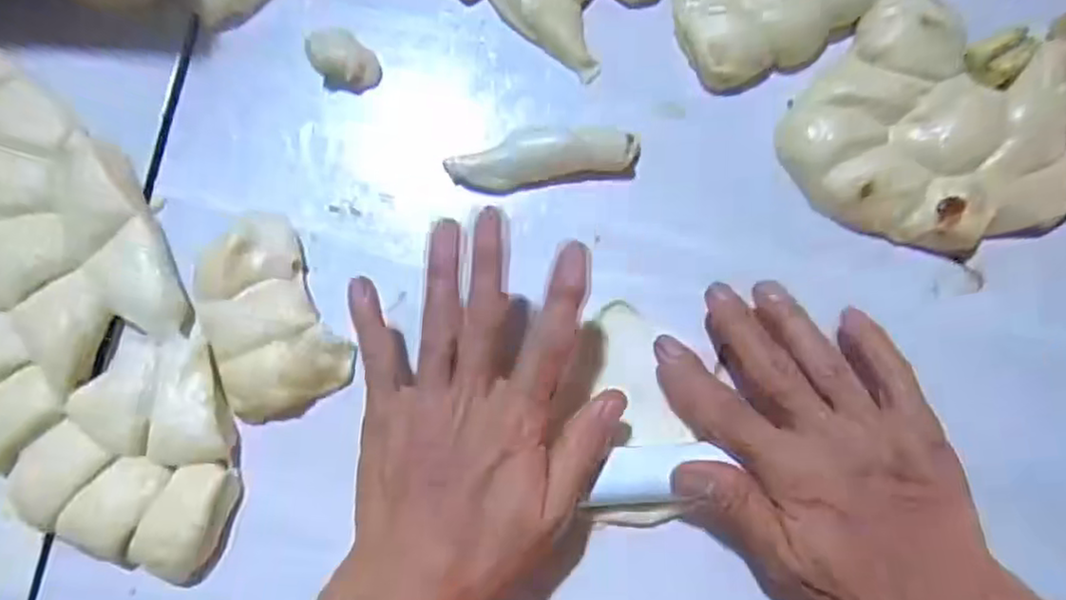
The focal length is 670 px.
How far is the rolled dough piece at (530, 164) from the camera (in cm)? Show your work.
Edge pixels: (444, 169), (639, 141)
Real span ≈ 10.2 cm
Apparent span = √((639 - 444)² + (169 - 141)²) = 197 px
Depth = focal length · real span / apparent span = 670 · 10.2 / 197 = 34.7 cm
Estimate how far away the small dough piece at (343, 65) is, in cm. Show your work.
Edge pixels: (309, 60), (378, 60)
Real span ≈ 3.7 cm
Apparent span = 378 - 309 = 69 px
Depth = focal length · real span / apparent span = 670 · 3.7 / 69 = 35.9 cm
